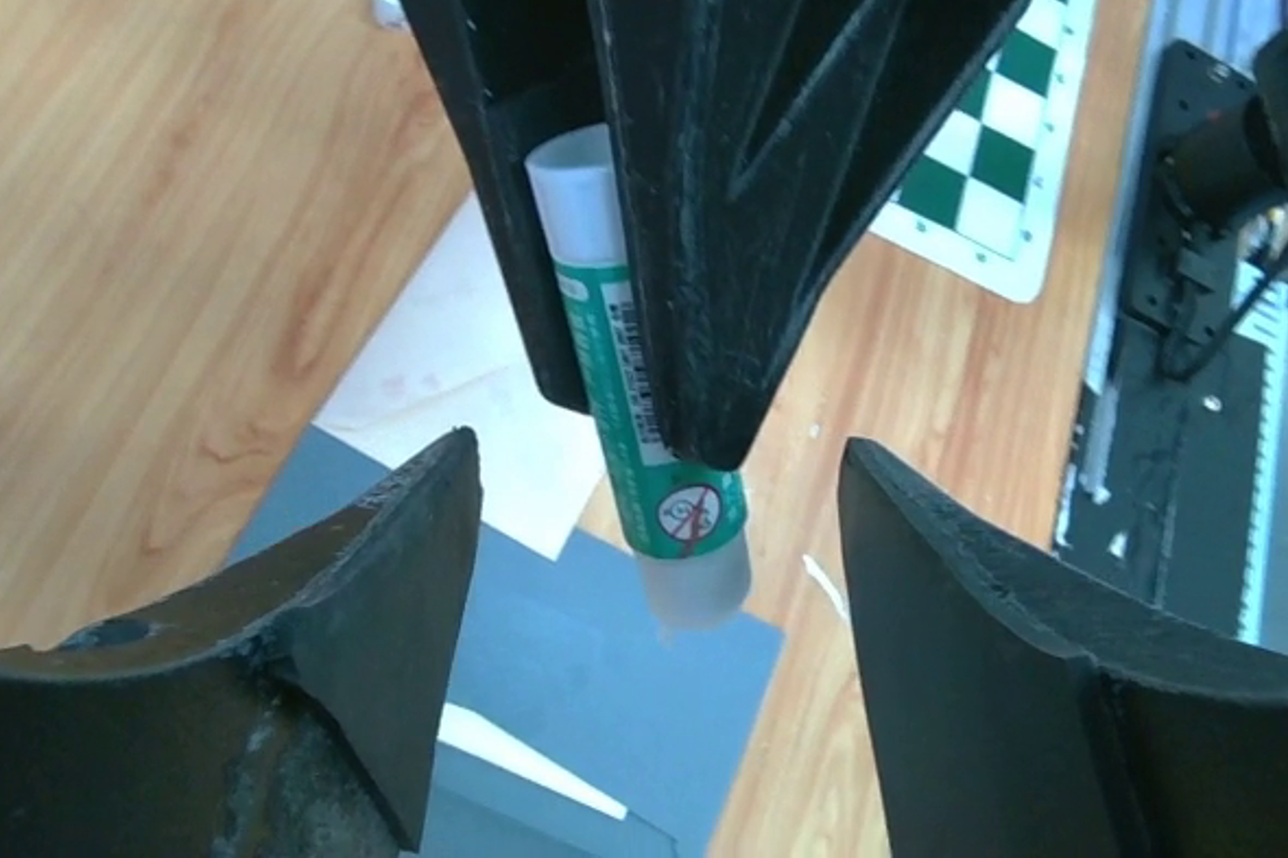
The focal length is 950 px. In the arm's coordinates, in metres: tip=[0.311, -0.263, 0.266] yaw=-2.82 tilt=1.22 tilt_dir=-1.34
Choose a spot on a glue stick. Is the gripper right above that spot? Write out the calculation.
Glue stick: at (607, 335)
Going straight down, the gripper lands at: (658, 453)
Offset right in the picture: about -0.015 m
Offset up in the picture: about 0.008 m
Picture right, in the arm's axes = (cos(yaw), sin(yaw)) = (cos(-2.82), sin(-2.82)) = (-0.949, -0.316)
Picture up, in the arm's axes = (-sin(yaw), cos(yaw)) = (0.316, -0.949)
Move = offset right * picture right + offset up * picture up = -0.015 * (-0.949, -0.316) + 0.008 * (0.316, -0.949) = (0.017, -0.003) m
Target = tip + move = (0.311, -0.263) + (0.017, -0.003) = (0.328, -0.266) m
Distance to move = sqrt(0.017^2 + (-0.003)^2) = 0.017 m
Lined up (within 0.02 m)? 0.017 < 0.02, so yes
